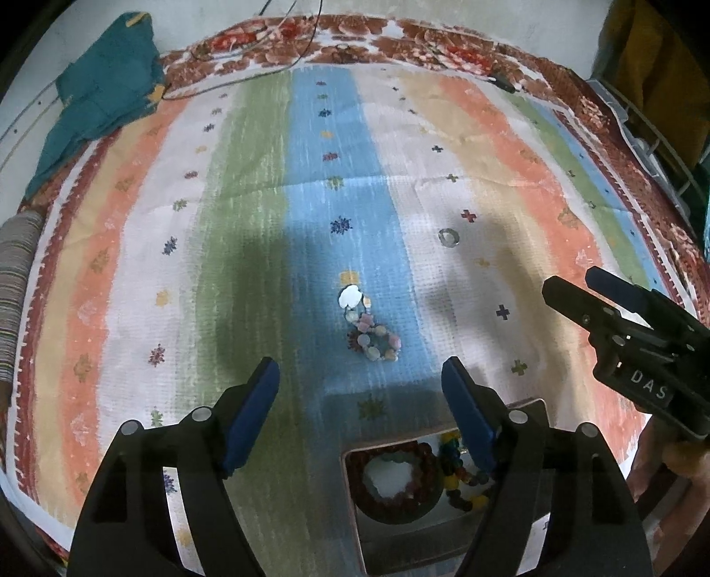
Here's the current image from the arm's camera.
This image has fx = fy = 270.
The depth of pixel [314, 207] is 27.6 cm.
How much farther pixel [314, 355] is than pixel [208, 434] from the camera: 14.8 cm.
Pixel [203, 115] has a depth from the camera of 34.5 cm.
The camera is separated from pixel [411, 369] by 21.6 cm.
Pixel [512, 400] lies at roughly 20.4 cm from the camera.
